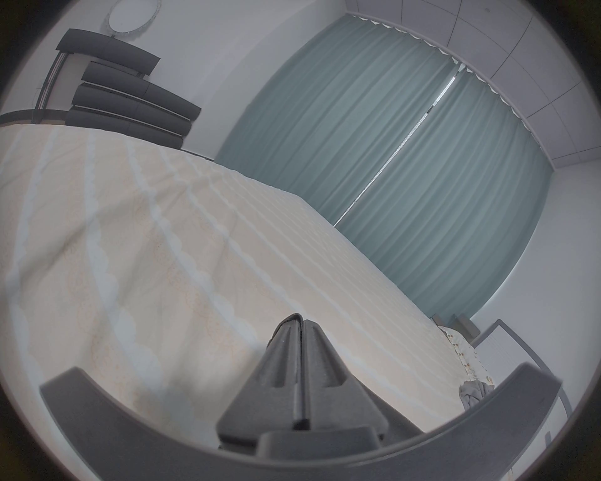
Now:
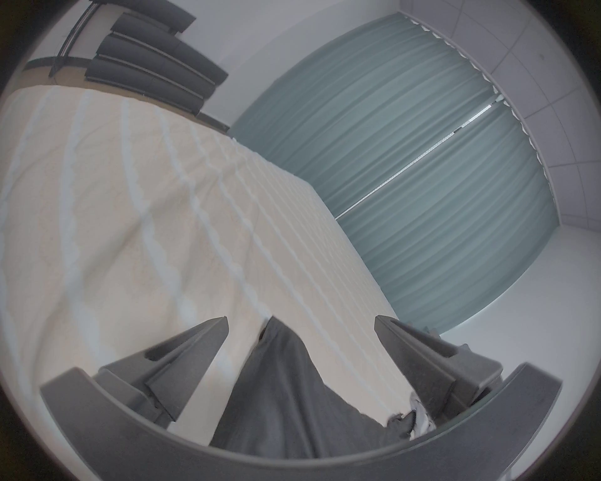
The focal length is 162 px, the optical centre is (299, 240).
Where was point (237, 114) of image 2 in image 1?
[217, 146]
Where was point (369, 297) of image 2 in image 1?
[387, 296]
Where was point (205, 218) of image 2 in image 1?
[164, 225]
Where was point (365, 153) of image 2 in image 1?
[348, 155]
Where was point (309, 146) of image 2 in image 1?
[292, 162]
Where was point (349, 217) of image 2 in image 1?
[347, 221]
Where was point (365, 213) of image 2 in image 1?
[362, 214]
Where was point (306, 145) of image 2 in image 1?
[289, 161]
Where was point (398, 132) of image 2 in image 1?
[374, 127]
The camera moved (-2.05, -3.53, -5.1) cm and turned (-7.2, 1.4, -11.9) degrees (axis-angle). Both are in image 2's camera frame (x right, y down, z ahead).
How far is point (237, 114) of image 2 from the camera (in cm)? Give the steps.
Match in image 1: (217, 146)
Lens distortion: too large to triangulate
Depth by eye ~ 151.3 cm
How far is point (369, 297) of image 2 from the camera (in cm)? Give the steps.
Match in image 1: (387, 296)
Lens distortion: too large to triangulate
Depth by eye ~ 64.4 cm
